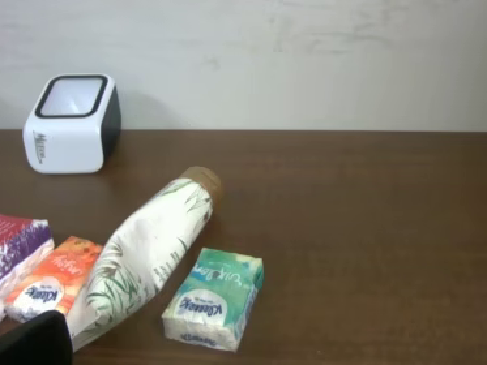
I need the width of the green packet. Measure in cm. Just the number.
=> 5.3
